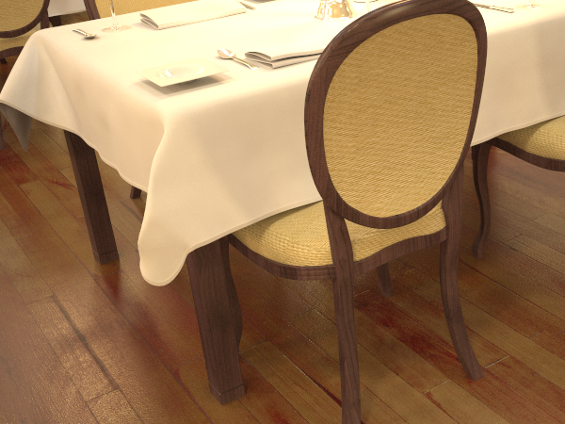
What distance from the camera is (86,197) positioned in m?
2.68

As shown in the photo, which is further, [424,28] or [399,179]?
[399,179]

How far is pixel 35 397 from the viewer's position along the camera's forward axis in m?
2.16

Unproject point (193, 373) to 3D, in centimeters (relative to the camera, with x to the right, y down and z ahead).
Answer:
(-23, 42, 217)

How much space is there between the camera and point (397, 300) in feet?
7.77

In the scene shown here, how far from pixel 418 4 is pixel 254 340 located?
1113 mm

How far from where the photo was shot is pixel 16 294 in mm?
2665

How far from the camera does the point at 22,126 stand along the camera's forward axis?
2534 millimetres

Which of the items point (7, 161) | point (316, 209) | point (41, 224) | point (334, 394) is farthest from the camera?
point (7, 161)

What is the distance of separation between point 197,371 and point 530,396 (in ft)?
2.76

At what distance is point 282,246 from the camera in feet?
5.85

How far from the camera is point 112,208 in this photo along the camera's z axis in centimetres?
319

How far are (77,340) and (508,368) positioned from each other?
1.18 m

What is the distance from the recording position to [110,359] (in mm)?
2274

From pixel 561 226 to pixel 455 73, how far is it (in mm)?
1197

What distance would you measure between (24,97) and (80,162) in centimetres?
32

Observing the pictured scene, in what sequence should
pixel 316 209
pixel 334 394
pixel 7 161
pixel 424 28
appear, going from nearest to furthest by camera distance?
pixel 424 28 < pixel 316 209 < pixel 334 394 < pixel 7 161

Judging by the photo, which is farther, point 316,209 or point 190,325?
point 190,325

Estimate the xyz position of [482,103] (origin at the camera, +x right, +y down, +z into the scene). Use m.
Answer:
(0.50, -0.27, 2.06)

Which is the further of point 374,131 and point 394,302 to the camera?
point 394,302

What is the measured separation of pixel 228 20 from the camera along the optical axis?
7.89ft

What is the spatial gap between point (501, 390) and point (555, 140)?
0.67 m

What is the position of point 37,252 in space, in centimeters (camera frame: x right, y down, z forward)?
(-83, 14, 292)
